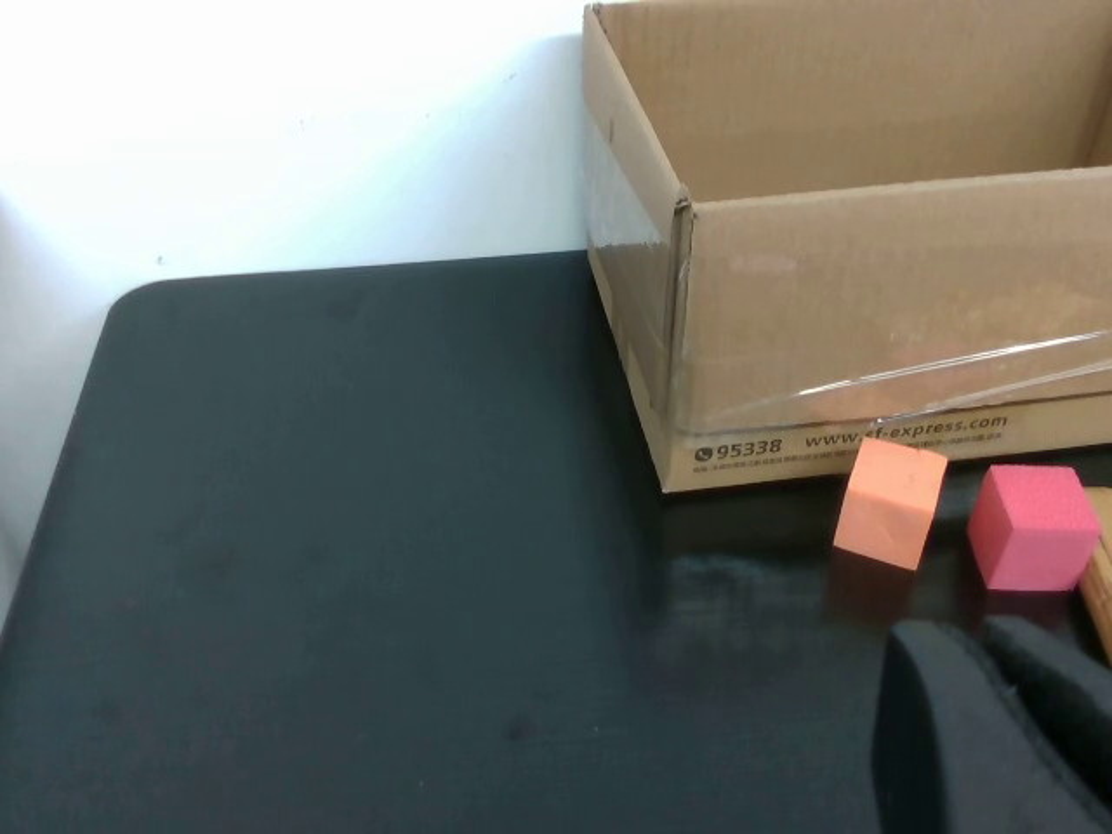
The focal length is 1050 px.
Operator: How far does the orange cube extend at its longest?
Robot: 0.050 m
